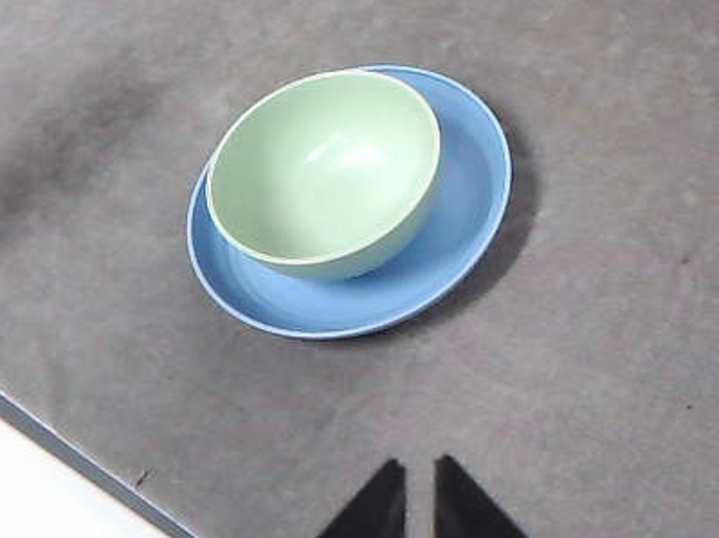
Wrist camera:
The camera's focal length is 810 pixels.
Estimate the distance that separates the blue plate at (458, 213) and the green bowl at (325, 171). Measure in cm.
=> 9.0 centimeters
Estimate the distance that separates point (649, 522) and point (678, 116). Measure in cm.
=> 24.4 centimeters
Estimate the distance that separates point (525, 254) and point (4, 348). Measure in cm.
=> 32.5 centimeters
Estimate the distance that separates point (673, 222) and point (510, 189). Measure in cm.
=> 9.5 centimeters
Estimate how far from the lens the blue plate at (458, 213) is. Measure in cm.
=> 47.7 centimeters
